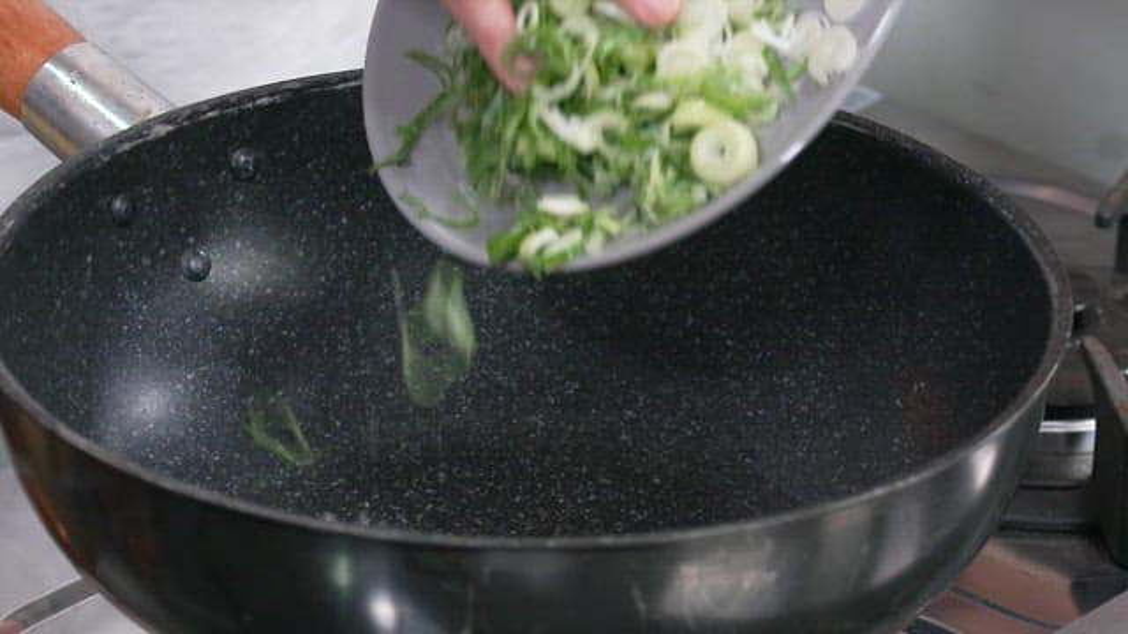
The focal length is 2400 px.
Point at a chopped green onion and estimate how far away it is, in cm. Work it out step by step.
Location: (277, 430)
Endpoints: (251, 398), (307, 465)
Apparent span = √((307 − 251)² + (465 − 398)²) = 87 px
True span ≈ 2.6 cm
Depth = focal length × true span ÷ apparent span = 2400 × 2.6 ÷ 87 = 71.7 cm
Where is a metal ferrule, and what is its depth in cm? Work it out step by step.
Location: (85, 99)
Endpoints: (23, 110), (154, 90)
Apparent span = √((154 − 23)² + (110 − 90)²) = 133 px
True span ≈ 3.6 cm
Depth = focal length × true span ÷ apparent span = 2400 × 3.6 ÷ 133 = 65.0 cm
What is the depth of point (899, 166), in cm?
65.2
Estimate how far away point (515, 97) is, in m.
0.60
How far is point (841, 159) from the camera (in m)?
0.67
